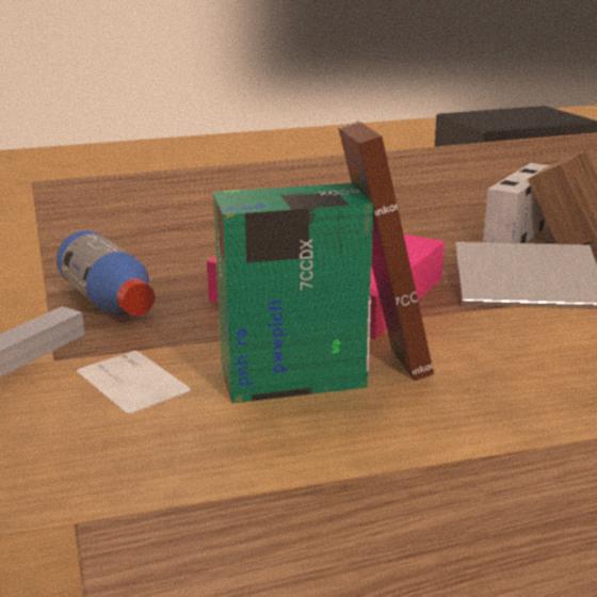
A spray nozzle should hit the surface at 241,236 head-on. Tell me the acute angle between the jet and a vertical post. 90 deg
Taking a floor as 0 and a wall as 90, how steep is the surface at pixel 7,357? 90 deg
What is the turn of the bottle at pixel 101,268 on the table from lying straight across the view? 55 deg
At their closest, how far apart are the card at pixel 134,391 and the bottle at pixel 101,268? 44 millimeters
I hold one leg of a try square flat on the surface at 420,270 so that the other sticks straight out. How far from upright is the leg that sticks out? 89 deg
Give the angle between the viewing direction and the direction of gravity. 67 deg
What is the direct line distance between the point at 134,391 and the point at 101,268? 152 millimeters
